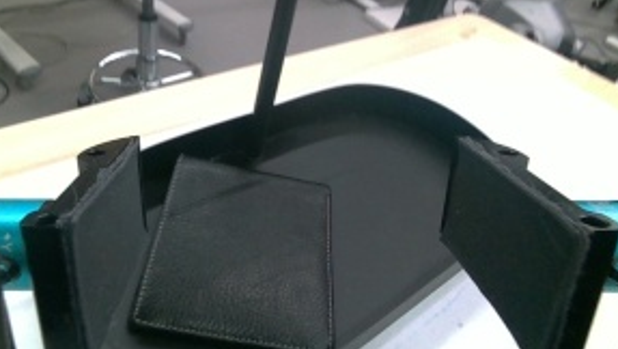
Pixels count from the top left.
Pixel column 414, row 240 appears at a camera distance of 0.305 m.
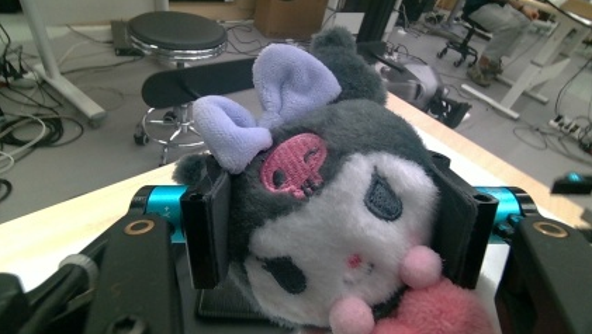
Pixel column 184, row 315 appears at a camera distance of 0.256 m.
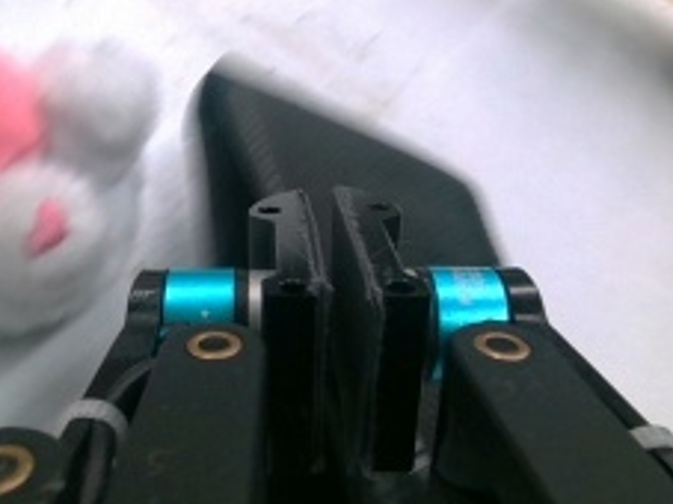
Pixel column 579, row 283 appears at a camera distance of 0.235 m.
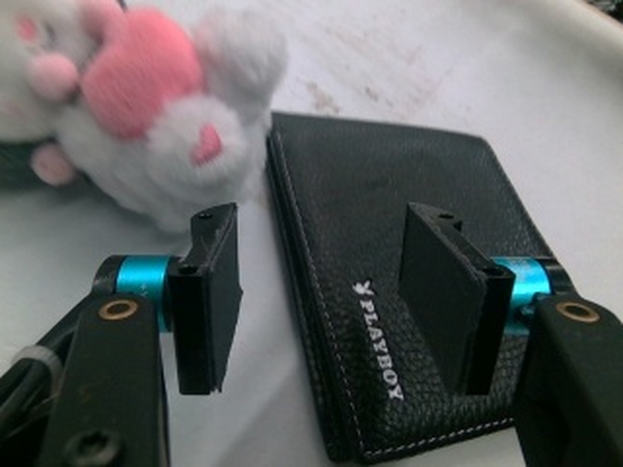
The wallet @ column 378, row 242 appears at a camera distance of 0.147 m.
